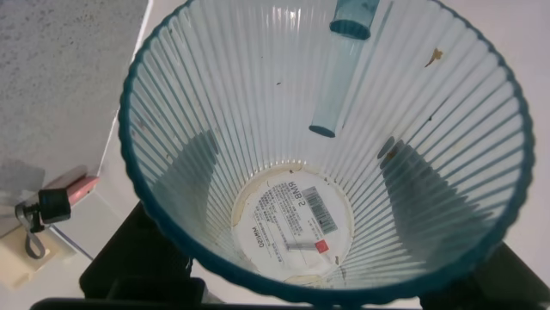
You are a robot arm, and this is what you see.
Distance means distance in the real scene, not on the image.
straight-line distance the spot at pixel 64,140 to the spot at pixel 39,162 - 5.0 cm.
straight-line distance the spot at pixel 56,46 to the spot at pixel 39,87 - 5.9 cm.
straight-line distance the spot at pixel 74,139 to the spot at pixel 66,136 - 4.2 cm.
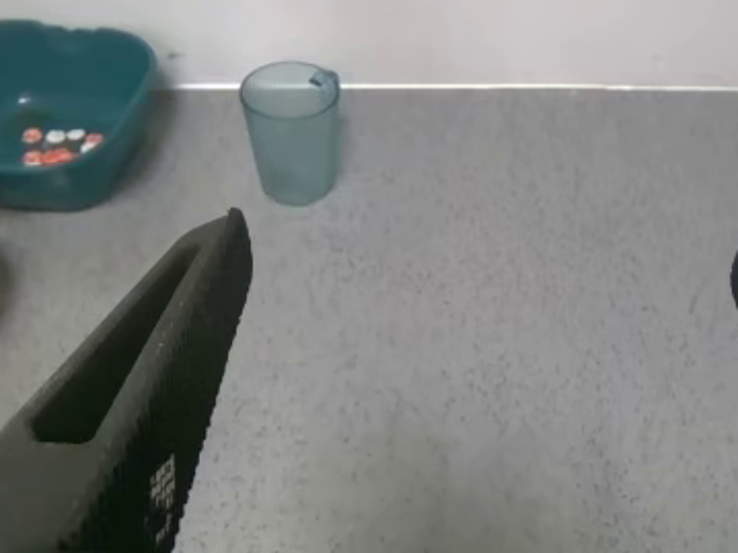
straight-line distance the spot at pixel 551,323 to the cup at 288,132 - 27.6 cm.
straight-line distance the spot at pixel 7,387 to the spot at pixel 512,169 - 49.1 cm.
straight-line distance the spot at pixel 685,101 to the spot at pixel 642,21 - 12.2 cm.
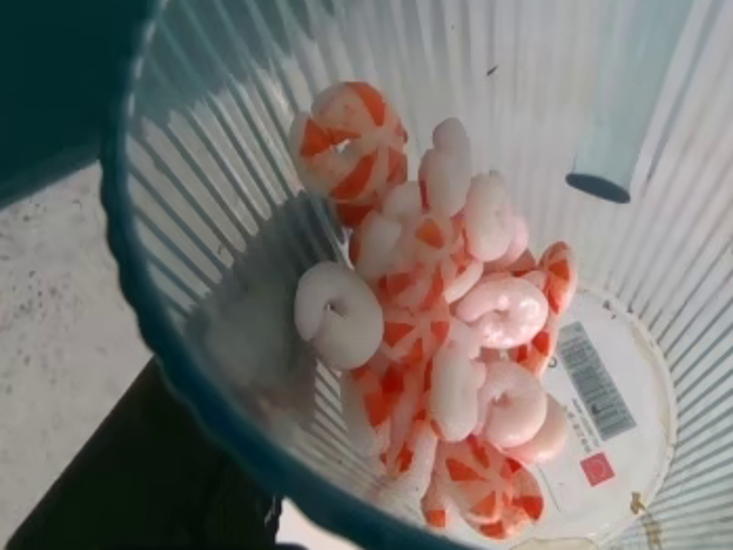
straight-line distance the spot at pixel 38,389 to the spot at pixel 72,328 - 3.0 cm.
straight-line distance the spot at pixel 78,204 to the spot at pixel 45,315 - 5.1 cm.
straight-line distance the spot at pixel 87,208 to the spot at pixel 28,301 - 4.0 cm.
